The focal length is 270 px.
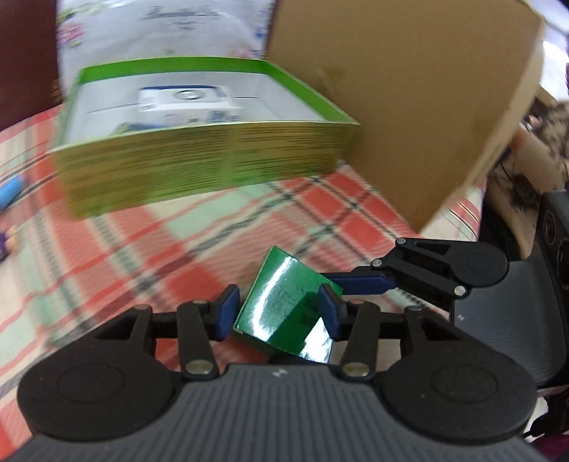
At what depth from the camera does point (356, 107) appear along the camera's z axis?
278 millimetres

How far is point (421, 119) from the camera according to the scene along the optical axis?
21.9cm

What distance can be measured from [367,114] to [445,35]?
0.437 ft

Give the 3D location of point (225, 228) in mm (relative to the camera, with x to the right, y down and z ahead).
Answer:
(-39, -2, 199)

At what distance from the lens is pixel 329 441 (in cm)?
3.9

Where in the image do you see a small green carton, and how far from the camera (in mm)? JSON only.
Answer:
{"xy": [285, 309], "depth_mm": 141}

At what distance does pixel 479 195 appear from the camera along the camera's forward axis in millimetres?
406

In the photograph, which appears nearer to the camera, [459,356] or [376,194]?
[459,356]

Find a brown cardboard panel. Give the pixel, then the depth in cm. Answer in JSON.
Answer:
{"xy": [409, 100], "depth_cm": 22.1}

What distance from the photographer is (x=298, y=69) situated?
1.079 feet

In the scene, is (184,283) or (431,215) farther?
(431,215)

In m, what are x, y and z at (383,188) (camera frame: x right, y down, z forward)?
(0.121, -0.048, 0.283)

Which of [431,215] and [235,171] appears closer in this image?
[235,171]

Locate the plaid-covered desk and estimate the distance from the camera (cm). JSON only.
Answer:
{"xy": [149, 249], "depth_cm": 17.0}

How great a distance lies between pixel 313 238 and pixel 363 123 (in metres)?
0.16

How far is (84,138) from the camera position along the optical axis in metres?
0.23

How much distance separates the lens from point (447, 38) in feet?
0.52

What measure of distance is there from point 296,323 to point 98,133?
29.3 cm

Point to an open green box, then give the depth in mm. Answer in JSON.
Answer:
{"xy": [199, 167], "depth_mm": 197}

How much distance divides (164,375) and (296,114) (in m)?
0.34

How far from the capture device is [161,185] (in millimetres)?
191
